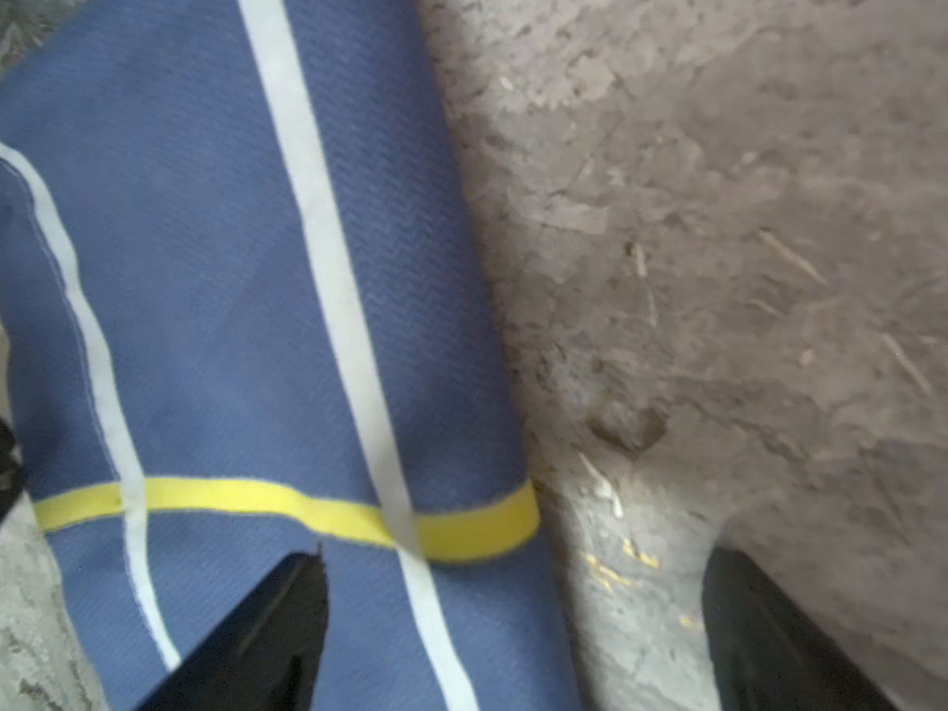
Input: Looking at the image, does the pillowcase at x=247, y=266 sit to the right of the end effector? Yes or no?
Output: No.
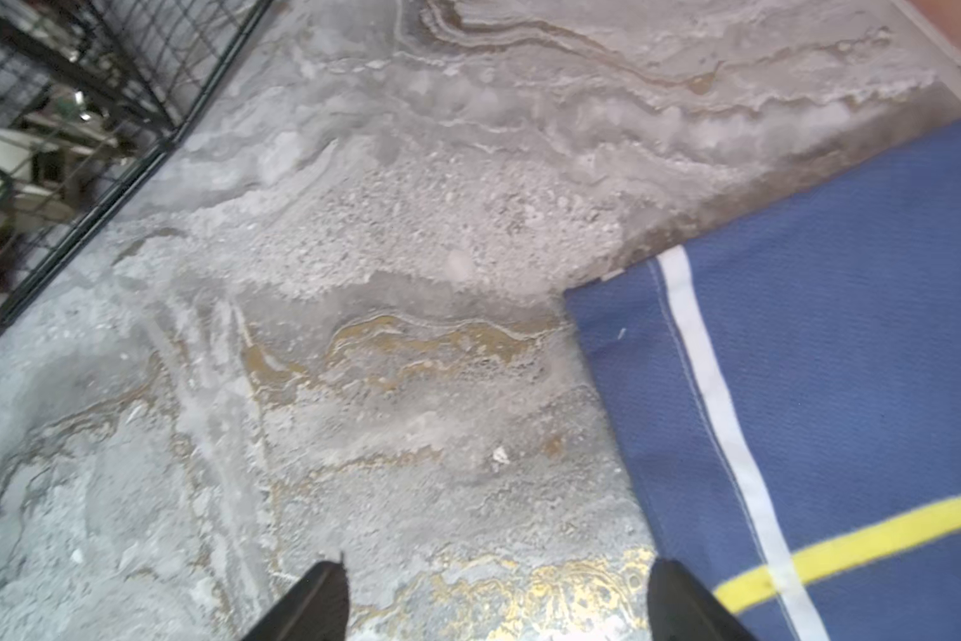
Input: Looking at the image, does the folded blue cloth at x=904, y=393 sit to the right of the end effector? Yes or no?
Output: Yes.
